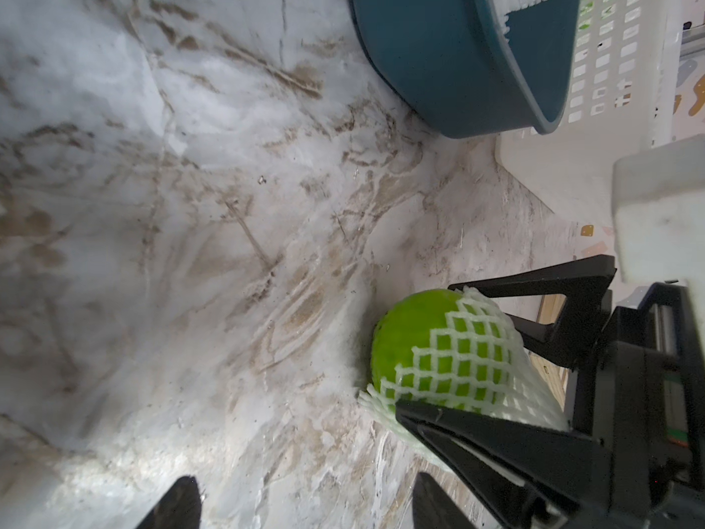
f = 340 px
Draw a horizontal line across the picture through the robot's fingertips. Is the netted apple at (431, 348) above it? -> yes
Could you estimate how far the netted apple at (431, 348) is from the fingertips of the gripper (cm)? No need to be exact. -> 10 centimeters
